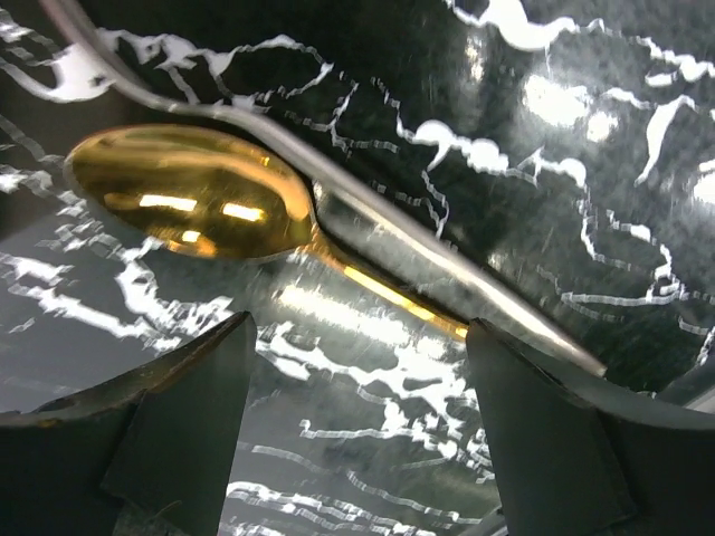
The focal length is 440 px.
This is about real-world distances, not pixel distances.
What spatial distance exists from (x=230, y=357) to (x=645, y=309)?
0.467 feet

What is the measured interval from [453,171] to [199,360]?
0.087m

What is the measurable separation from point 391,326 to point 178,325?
3.42 inches

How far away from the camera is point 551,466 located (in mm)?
83

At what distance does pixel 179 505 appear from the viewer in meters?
0.092

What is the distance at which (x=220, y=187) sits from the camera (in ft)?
0.398

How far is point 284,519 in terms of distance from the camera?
0.269 m

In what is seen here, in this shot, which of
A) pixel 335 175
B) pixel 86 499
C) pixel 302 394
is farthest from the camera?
pixel 302 394

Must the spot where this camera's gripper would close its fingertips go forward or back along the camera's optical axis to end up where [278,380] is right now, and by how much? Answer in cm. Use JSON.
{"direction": "forward", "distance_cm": 4.3}

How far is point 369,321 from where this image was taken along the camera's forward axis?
0.550ft

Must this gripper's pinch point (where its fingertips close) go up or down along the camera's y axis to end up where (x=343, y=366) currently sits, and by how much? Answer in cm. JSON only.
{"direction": "down", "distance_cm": 2.0}

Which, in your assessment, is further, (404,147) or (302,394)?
(302,394)

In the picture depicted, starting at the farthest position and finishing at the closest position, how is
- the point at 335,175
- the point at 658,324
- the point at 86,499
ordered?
the point at 658,324 → the point at 335,175 → the point at 86,499

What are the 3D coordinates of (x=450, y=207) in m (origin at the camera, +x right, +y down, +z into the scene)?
(0.028, -0.021, 0.137)

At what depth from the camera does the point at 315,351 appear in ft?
0.590

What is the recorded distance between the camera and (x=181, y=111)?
0.127 metres

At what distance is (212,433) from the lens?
111mm

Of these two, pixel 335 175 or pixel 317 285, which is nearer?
pixel 335 175

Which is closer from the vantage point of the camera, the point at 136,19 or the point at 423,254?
the point at 136,19

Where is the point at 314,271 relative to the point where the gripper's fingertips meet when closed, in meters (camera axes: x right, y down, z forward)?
(-0.015, -0.020, 0.007)

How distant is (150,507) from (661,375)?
0.606 ft

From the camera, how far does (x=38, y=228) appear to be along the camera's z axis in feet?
0.508

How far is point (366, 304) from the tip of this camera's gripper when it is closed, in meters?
0.017

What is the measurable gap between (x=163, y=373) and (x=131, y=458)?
0.080 ft

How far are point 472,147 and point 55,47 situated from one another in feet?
0.390

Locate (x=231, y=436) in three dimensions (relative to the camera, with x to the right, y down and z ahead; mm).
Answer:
(-38, 47, 126)

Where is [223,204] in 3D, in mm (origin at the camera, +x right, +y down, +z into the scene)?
(-39, -19, 124)
